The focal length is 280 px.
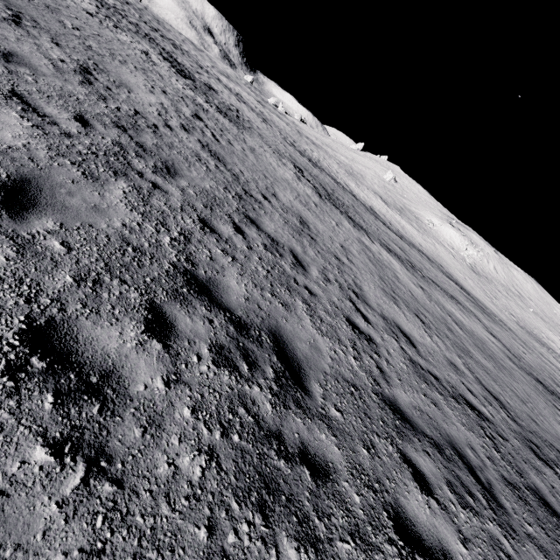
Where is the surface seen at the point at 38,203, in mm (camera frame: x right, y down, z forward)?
(-3082, -979, 3580)

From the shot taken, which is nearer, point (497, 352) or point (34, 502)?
point (34, 502)

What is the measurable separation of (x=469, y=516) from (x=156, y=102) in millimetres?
14776

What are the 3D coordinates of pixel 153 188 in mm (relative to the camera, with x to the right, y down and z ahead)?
(-2642, -1911, 5852)

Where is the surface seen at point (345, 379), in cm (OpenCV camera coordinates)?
(112, 171, 481)

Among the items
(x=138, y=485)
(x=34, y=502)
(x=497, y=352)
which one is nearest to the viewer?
(x=34, y=502)

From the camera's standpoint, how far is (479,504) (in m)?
4.33

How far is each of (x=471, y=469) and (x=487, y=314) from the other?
94.0ft

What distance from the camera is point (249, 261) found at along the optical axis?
6020 millimetres

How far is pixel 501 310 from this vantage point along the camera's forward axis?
128 feet

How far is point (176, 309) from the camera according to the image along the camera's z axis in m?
3.61

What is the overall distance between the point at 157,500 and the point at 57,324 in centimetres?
172

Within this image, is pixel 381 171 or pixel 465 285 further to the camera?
pixel 381 171

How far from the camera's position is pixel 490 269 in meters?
53.7

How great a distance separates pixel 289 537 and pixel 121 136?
8293mm

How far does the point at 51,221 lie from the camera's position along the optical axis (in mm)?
3459

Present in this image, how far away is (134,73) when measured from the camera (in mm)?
12656

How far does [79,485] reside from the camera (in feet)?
5.91

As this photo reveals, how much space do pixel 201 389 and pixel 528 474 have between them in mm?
8082

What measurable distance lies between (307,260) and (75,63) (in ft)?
31.5

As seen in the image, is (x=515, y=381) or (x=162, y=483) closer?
(x=162, y=483)

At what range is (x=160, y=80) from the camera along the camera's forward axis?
15.0 m

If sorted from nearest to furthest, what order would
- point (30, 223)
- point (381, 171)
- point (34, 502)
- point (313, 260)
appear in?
point (34, 502) < point (30, 223) < point (313, 260) < point (381, 171)
